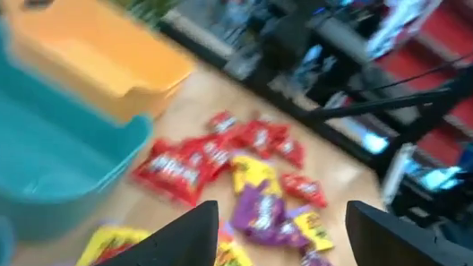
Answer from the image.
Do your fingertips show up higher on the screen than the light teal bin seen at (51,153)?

no

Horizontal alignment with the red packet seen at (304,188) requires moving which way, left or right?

right

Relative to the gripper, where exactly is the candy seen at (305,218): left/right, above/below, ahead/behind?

right by 60 mm, down by 160 mm and forward by 268 mm

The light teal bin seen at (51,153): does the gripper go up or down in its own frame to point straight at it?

down

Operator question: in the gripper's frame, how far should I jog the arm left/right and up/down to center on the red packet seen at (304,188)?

right by 67 mm and down by 144 mm

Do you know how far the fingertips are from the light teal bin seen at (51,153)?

~281 mm

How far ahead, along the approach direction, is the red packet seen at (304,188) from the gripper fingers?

~337 mm

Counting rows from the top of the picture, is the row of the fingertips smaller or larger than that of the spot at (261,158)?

larger

